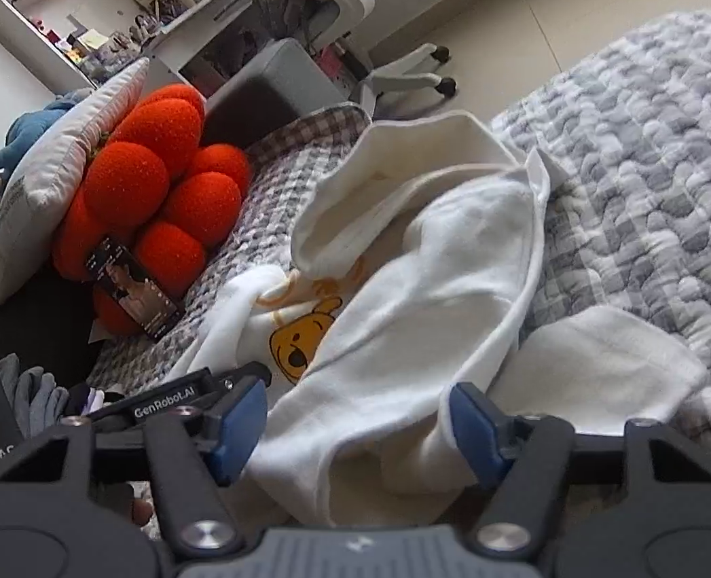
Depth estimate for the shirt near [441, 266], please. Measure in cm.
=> 22.7 cm
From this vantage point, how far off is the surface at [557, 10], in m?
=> 1.374 m
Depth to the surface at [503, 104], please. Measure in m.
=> 1.242 m
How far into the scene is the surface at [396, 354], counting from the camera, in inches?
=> 8.9 in
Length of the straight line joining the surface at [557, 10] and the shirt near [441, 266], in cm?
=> 158.1 cm
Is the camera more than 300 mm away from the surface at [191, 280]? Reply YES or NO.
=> YES
